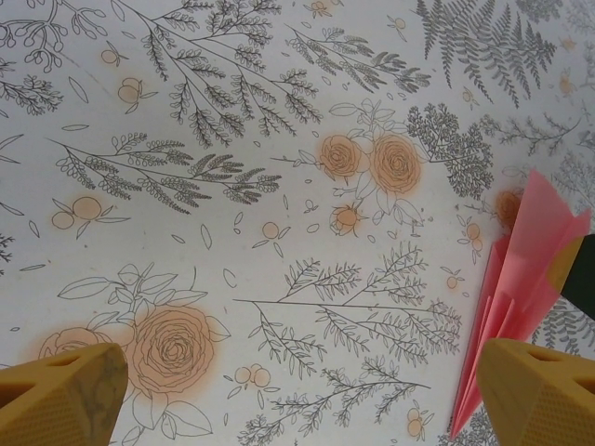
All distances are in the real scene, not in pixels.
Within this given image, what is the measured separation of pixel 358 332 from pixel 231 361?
0.249ft

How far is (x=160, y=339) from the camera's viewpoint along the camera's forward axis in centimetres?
17.4

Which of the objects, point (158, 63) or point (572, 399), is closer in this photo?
point (572, 399)

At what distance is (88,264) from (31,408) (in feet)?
0.375

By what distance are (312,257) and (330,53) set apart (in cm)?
13.0

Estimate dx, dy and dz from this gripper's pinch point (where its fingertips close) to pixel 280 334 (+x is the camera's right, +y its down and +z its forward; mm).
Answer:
(-9, 25, 103)

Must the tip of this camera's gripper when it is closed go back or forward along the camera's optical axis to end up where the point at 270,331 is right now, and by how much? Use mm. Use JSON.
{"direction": "forward", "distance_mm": 101}

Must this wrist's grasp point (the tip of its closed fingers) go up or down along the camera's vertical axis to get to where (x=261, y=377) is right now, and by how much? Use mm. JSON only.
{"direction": "down", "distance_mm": 46}

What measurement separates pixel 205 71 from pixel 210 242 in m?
0.094

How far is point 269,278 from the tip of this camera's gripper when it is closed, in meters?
0.106

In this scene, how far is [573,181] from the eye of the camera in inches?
12.31

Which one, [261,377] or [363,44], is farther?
[363,44]

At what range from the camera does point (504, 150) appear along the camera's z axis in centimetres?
28.4

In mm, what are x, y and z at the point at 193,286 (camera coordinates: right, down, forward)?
(-50, 32, 183)

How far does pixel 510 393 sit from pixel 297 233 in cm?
13.9

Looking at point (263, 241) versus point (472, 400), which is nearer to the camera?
point (263, 241)

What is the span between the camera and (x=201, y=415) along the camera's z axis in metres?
0.177

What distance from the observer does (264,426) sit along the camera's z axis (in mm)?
188

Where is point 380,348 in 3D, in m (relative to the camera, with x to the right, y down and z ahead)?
(0.052, 0.076, 0.220)

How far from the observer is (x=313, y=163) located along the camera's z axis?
0.713ft

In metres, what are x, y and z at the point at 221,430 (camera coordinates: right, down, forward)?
(-0.036, 0.103, 0.179)

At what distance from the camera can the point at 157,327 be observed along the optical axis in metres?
0.174

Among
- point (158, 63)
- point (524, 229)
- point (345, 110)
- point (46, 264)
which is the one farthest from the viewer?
point (524, 229)

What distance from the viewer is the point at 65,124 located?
0.556 ft

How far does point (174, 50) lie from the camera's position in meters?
0.193

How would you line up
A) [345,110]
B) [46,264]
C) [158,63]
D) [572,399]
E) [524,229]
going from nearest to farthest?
[572,399] < [46,264] < [158,63] < [345,110] < [524,229]

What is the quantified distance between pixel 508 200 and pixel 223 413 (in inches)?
9.78
